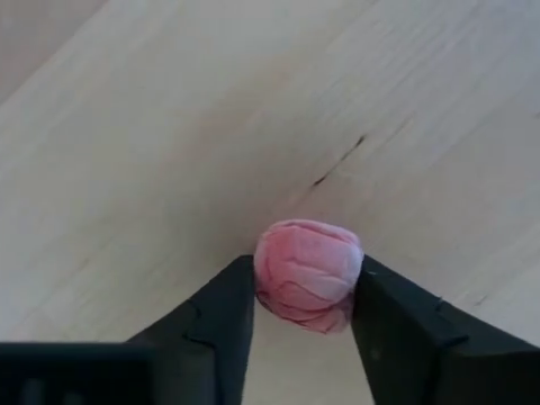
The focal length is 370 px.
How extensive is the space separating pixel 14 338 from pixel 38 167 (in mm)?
48

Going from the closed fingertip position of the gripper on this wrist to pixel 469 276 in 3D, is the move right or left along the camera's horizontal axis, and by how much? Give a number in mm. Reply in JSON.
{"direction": "right", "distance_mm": 54}

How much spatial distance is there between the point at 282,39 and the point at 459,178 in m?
0.063

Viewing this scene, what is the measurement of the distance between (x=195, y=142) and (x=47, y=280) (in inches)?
2.16

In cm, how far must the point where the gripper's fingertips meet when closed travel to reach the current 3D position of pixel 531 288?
7.4

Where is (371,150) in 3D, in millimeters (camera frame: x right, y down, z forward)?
(28, -14, 102)

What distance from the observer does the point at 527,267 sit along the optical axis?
11.2 centimetres

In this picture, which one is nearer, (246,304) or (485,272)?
(246,304)

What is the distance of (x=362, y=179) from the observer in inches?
4.06

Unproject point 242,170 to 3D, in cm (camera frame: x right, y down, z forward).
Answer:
(-0.8, -0.9, 9.9)

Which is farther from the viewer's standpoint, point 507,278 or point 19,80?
point 507,278

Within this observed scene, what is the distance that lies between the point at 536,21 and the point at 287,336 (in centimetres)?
11.3

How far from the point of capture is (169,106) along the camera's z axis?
0.094 m

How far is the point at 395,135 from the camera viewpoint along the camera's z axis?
0.103 m

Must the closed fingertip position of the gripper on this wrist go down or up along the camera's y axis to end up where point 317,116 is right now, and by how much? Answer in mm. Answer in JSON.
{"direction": "up", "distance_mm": 44}

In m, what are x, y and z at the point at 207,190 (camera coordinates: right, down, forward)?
(-0.017, -0.003, 0.098)

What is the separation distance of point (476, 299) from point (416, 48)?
0.076 metres

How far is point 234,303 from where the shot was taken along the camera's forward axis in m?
0.072

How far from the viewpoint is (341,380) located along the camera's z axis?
11.0 cm

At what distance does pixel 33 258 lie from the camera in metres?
0.095

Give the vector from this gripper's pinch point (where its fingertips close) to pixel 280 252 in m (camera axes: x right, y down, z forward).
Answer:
(-0.004, -0.008, -0.017)

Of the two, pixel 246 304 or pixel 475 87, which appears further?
pixel 475 87

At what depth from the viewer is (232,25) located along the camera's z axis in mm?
94

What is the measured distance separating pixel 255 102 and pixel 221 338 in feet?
0.202

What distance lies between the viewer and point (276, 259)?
0.302ft
